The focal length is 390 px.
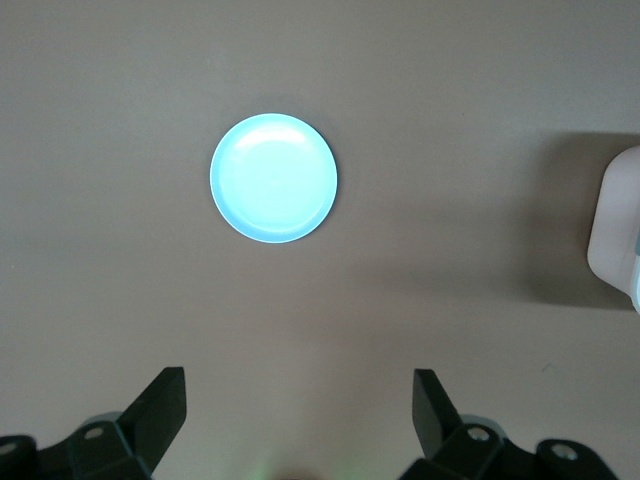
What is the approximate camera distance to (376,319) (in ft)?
2.028

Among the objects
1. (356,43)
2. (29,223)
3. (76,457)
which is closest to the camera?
(76,457)

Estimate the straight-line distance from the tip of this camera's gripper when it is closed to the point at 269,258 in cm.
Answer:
45.0

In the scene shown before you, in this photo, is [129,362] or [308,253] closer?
[308,253]

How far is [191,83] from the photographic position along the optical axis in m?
0.556

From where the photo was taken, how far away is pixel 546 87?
1.742ft

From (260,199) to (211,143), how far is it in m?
0.109

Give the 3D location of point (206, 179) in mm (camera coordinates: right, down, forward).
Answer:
(-177, -98, 586)

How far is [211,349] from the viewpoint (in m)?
0.646

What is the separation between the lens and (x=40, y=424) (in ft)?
2.289

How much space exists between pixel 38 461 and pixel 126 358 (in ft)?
2.077

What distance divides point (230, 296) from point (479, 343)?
0.406 metres

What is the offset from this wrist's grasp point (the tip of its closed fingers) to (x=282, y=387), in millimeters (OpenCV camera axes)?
(-59, 180, 490)

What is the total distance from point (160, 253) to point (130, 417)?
0.539 m

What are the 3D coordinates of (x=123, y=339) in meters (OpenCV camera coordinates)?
(-0.338, 0.161, 0.651)

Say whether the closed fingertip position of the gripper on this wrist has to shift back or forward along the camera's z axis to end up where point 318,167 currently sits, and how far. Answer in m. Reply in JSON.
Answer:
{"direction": "forward", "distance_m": 0.400}

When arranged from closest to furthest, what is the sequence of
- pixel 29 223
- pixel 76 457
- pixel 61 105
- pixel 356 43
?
pixel 76 457 → pixel 356 43 → pixel 61 105 → pixel 29 223

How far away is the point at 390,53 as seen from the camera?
0.533 metres

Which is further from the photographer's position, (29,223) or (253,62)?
(29,223)

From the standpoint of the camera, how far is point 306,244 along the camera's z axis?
59.8 cm

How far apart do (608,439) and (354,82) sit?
2.321 ft

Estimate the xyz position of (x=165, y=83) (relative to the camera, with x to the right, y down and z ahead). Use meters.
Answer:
(-0.229, -0.233, 0.558)

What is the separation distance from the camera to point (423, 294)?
0.605 metres

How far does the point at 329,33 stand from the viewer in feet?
1.745

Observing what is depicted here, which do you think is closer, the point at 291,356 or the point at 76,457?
the point at 76,457

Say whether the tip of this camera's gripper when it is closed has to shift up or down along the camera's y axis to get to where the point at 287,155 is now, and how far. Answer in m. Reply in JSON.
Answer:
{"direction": "up", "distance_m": 0.192}

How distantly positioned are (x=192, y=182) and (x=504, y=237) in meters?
0.478
